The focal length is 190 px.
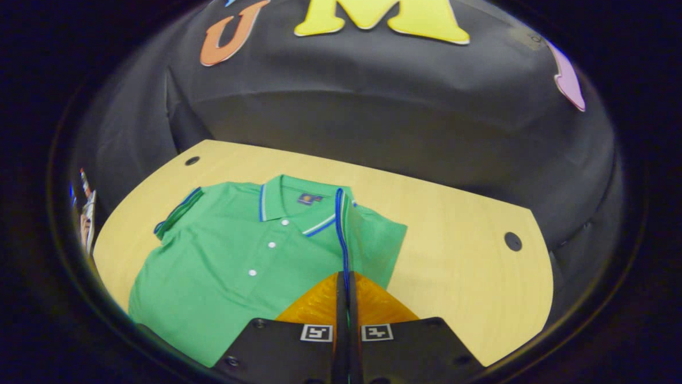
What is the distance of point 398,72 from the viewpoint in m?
0.251

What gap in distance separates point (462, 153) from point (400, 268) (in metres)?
0.285

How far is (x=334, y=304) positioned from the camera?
0.294 feet

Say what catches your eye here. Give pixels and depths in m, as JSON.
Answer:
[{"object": "green shirt", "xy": [235, 259], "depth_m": 0.209}]

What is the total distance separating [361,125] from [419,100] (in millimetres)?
134

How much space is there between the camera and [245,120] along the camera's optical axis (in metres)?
0.435

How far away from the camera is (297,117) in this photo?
390 millimetres

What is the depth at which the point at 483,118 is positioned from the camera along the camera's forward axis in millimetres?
241

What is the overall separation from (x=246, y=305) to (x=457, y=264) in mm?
285

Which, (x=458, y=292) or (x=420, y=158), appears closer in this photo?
(x=458, y=292)

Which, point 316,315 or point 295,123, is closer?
point 316,315

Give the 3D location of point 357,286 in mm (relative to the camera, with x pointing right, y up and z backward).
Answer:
(12, -75, -114)

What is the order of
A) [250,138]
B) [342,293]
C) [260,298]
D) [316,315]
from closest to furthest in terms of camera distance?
[316,315] → [342,293] → [260,298] → [250,138]

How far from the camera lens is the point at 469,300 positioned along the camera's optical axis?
15.7 cm

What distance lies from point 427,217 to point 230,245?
327mm

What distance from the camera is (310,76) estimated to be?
307 millimetres

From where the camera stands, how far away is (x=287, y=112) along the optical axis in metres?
0.385

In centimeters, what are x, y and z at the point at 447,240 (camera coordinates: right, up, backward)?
(17.0, -8.8, -25.1)
